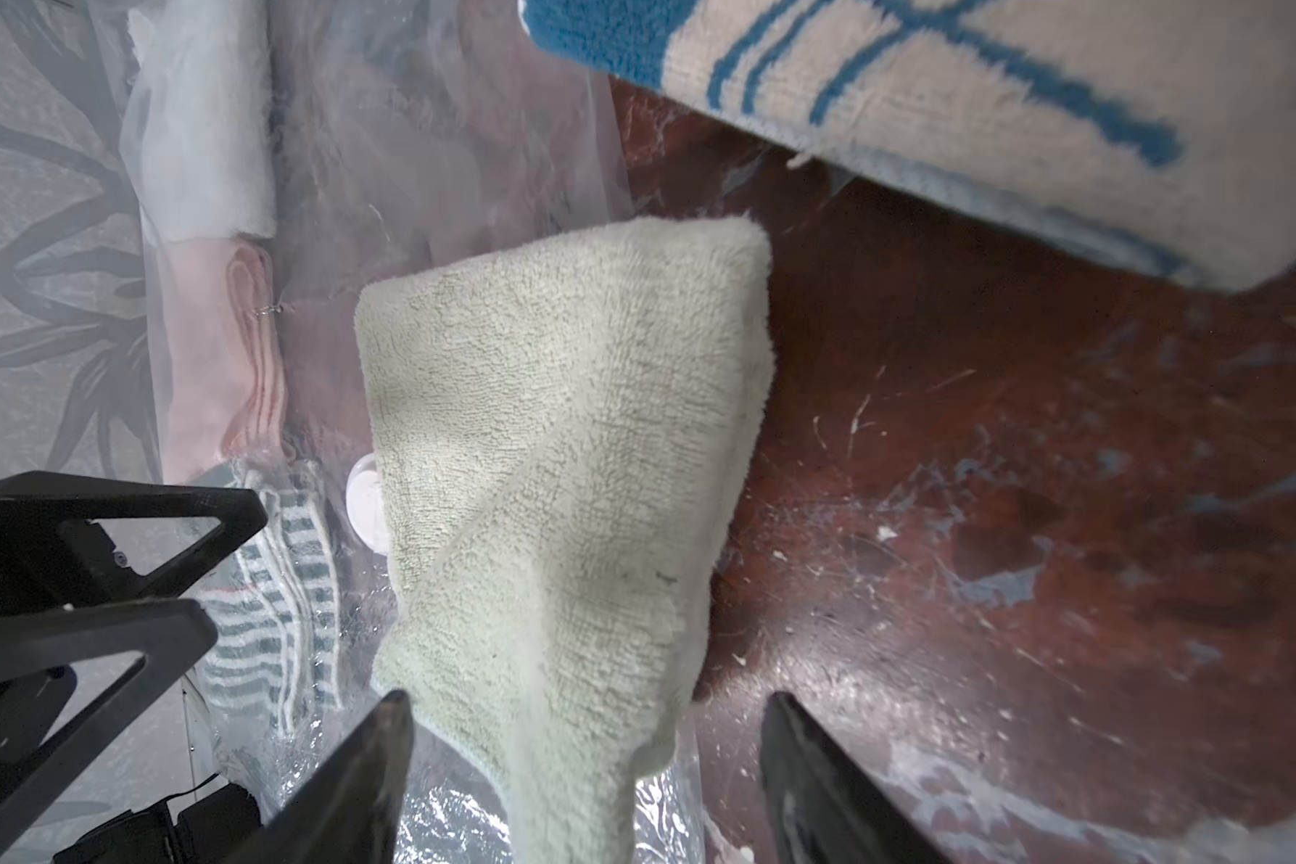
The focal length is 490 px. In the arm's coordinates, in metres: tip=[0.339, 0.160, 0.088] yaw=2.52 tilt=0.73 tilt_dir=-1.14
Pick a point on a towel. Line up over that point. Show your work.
Towel: at (566, 415)
Going straight down, the gripper lands at: (669, 640)
Error right in the picture ≈ -0.042 m
Error up in the picture ≈ 0.049 m
Picture right, in the arm's axes = (cos(yaw), sin(yaw)) = (cos(2.52), sin(2.52)) = (-0.813, 0.582)
Picture up, in the arm's axes = (-sin(yaw), cos(yaw)) = (-0.582, -0.813)
Move = error right × picture right + error up × picture up = -0.042 × (-0.813, 0.582) + 0.049 × (-0.582, -0.813) = (0.006, -0.064) m
New position = tip + move = (0.339, 0.160) + (0.006, -0.064) = (0.345, 0.096) m
Length of the move = √(0.006² + (-0.064)²) = 0.064 m
Already lined up (within 0.02 m)? 0.064 ≥ 0.02, so no
